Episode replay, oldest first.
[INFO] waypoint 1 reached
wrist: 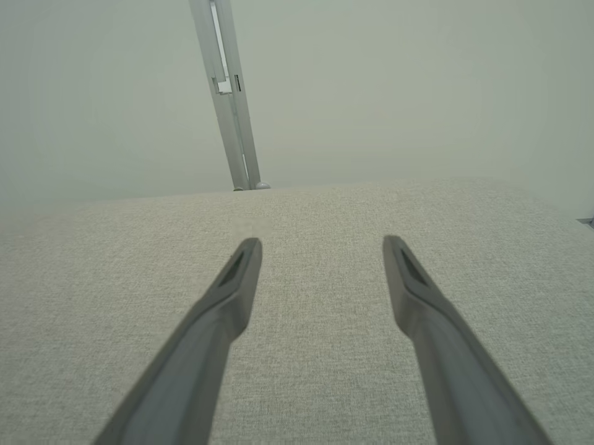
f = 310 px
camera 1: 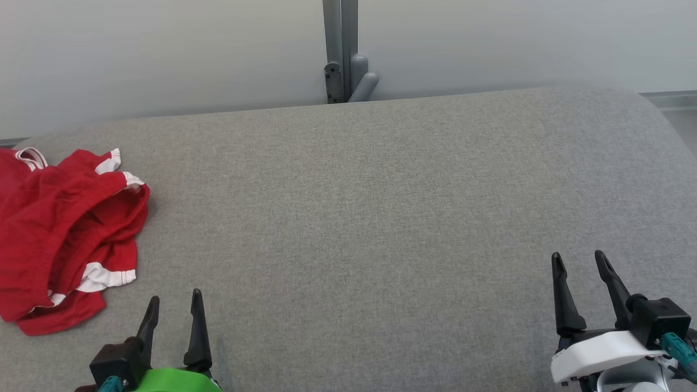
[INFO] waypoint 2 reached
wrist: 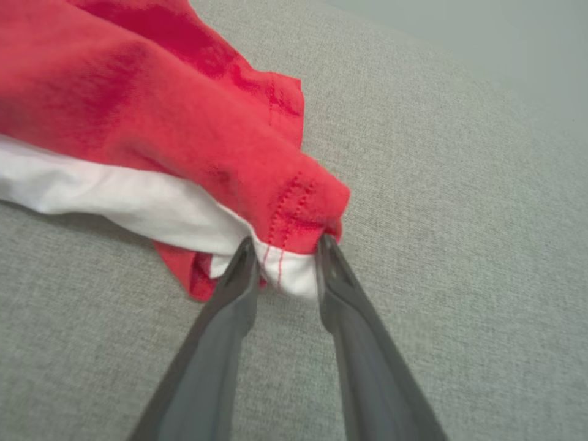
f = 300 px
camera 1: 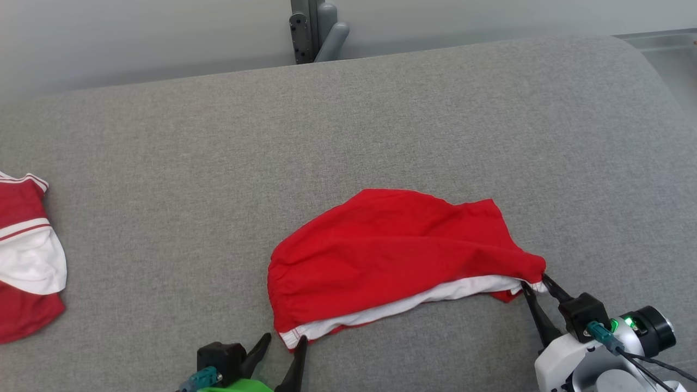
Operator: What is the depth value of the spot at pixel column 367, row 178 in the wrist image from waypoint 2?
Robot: 16.6 cm
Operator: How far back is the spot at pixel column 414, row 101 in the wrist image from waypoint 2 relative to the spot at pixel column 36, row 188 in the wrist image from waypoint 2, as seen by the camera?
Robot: 13.0 cm
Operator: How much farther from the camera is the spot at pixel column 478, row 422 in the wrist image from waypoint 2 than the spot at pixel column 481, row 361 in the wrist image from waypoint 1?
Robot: 5.4 cm
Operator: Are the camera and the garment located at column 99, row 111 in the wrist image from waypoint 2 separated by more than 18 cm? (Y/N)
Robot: N
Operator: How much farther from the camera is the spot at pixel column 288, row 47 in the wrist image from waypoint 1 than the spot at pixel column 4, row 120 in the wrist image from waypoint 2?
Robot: 52.9 cm
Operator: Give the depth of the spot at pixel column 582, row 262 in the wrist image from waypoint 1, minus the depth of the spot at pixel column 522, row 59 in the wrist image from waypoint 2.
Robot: -31.2 cm
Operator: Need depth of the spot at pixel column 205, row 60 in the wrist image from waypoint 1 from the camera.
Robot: 63.3 cm
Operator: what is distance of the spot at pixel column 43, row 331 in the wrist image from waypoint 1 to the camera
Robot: 24.9 cm
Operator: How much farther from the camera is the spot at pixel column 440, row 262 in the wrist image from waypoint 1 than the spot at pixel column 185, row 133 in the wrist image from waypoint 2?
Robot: 18.5 cm
